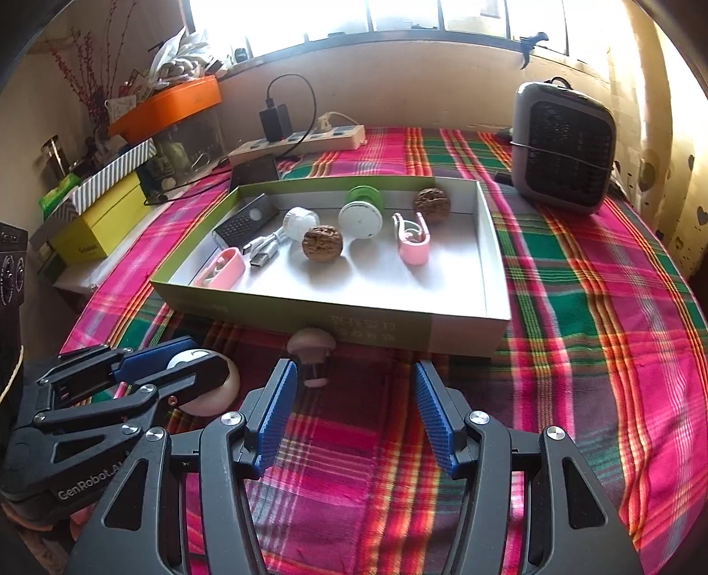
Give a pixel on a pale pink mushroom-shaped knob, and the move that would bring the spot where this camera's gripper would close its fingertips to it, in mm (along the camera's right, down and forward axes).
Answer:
(310, 354), offset (-22, -7, 6)

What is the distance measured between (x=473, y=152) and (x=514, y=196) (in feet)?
0.498

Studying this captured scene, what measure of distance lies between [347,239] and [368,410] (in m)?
0.139

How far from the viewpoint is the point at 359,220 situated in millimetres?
204

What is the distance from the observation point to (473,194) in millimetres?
207

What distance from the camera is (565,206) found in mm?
210

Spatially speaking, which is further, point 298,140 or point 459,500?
point 298,140

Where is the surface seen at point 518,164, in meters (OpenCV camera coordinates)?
(0.170, -0.135, 0.216)

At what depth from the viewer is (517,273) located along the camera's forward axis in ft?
0.568

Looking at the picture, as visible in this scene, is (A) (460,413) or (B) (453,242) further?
(B) (453,242)

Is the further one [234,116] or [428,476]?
[234,116]

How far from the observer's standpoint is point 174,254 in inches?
7.59

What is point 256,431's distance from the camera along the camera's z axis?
68 millimetres

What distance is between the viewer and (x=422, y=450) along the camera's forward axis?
4.34 inches

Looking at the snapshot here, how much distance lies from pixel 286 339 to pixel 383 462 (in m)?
0.092

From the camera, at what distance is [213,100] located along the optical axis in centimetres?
42.9

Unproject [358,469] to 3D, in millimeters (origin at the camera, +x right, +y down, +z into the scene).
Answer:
(3, 80, 108)

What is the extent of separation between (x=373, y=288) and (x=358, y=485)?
12.2 cm
